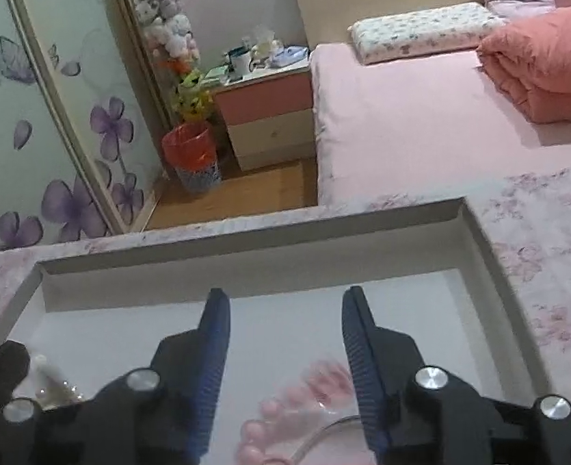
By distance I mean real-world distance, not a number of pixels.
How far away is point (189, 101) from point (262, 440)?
6.578 feet

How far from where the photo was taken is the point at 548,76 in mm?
825

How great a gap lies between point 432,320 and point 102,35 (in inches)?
77.45

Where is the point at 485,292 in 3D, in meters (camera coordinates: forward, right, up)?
(0.207, 0.107, -0.034)

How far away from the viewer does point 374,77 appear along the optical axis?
1.432 m

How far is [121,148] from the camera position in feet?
5.820

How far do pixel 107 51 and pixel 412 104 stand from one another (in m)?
1.412

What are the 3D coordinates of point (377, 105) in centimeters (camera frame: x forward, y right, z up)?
(123.4, 28.6, 38.7)

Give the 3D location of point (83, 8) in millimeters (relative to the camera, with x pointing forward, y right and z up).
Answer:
(1514, -901, 972)

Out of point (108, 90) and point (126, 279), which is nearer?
point (126, 279)

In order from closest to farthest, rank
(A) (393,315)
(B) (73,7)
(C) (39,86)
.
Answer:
(A) (393,315)
(C) (39,86)
(B) (73,7)

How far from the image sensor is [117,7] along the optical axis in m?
1.806

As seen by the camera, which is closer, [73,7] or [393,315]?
[393,315]

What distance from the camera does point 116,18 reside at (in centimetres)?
179.1

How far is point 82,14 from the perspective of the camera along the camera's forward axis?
1508 millimetres

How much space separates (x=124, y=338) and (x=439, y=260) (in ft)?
0.682

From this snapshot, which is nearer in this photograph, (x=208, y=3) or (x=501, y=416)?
(x=501, y=416)

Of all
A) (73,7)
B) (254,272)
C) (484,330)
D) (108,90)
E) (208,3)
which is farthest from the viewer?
(208,3)

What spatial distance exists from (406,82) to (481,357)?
1315 millimetres

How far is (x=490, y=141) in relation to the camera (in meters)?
0.924

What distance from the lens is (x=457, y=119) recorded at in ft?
3.447

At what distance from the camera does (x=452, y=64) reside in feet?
4.519

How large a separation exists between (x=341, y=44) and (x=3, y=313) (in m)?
1.932
